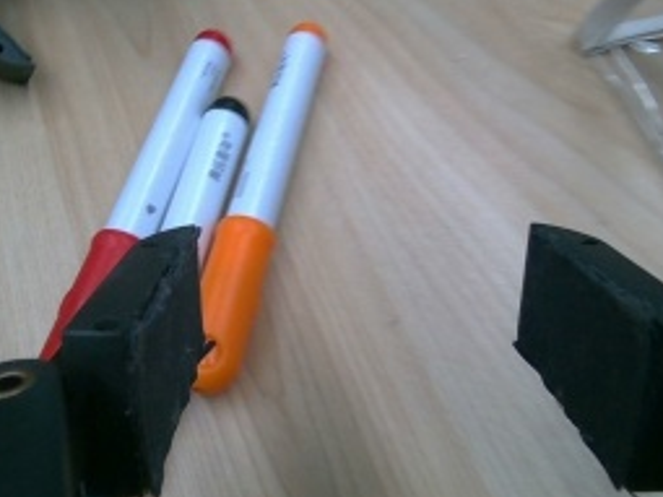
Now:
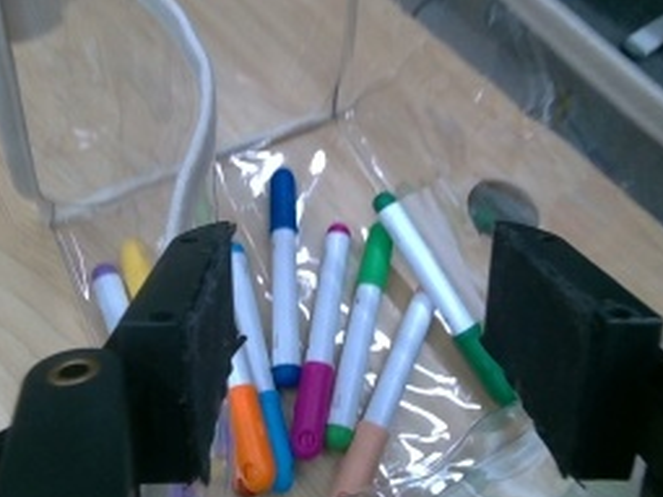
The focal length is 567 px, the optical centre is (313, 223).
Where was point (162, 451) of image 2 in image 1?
on the gripper
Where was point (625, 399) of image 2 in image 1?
on the gripper
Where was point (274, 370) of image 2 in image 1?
out of view
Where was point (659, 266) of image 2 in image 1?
out of view
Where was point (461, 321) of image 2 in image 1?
out of view
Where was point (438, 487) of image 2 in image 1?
out of view
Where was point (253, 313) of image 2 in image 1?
out of view
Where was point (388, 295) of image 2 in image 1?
out of view
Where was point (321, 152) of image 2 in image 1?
out of view
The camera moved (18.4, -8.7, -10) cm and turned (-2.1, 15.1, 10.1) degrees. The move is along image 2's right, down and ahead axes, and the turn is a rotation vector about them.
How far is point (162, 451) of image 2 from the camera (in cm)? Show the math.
Same point in image 1: it moves with the camera, so can't triangulate
Depth by eye: about 7.2 cm
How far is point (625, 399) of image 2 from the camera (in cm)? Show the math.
Same point in image 1: it moves with the camera, so can't triangulate
Depth by eye: about 7.2 cm
